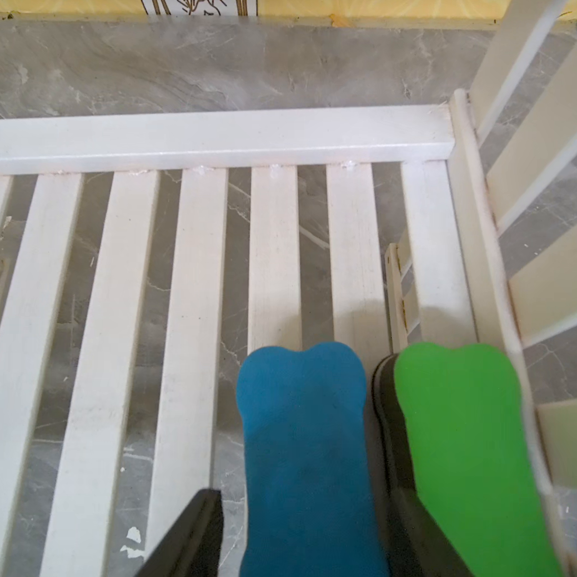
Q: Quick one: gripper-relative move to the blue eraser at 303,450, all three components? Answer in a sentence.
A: Travel 0.1 centimetres to the right, 0.3 centimetres up and 1.5 centimetres forward.
